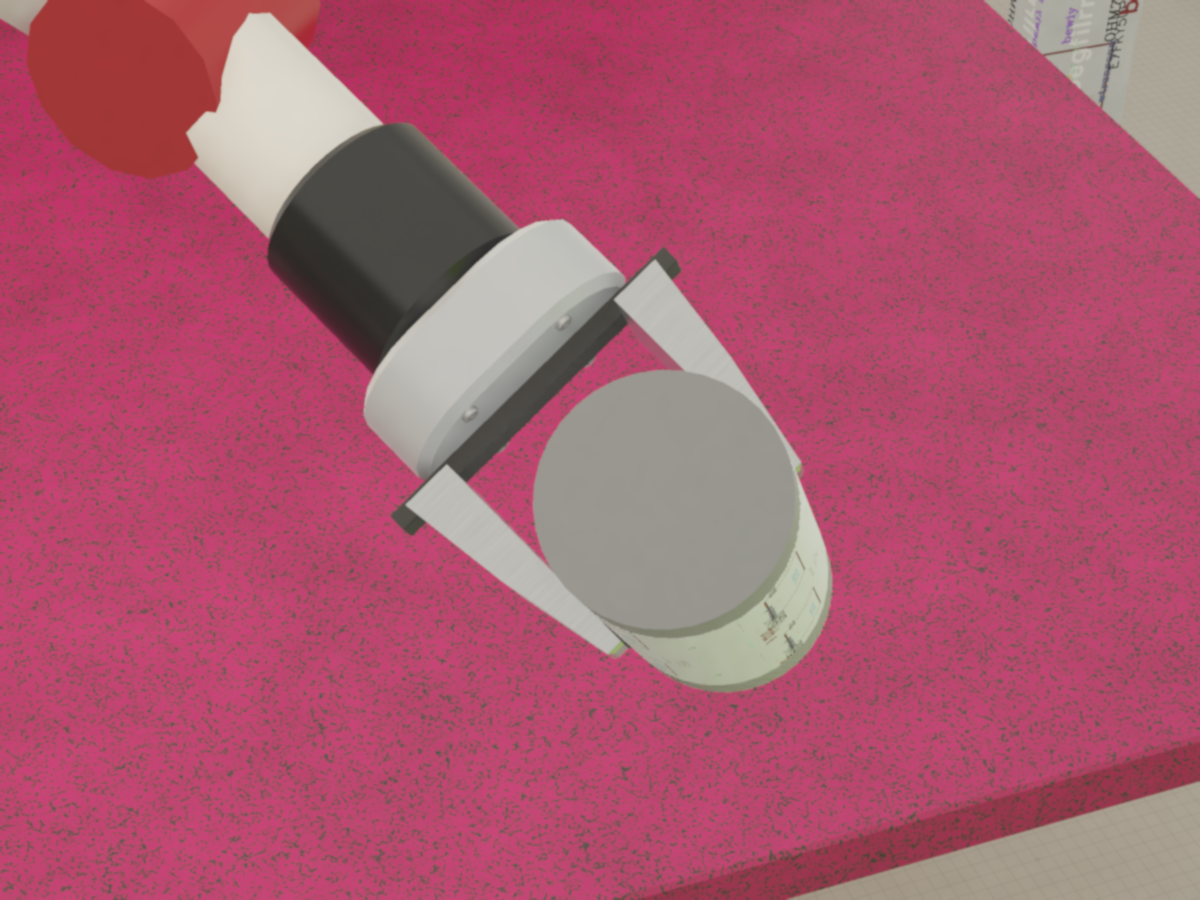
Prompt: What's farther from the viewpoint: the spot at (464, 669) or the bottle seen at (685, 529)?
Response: The spot at (464, 669).

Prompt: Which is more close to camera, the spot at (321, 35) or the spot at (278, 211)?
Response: The spot at (278, 211).

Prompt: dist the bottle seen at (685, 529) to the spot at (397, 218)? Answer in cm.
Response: 14.3 cm.

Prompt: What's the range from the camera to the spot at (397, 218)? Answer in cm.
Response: 63.3 cm.

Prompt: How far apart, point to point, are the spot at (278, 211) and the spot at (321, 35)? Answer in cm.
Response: 87.8 cm.

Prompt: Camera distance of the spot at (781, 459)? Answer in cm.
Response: 53.8 cm.

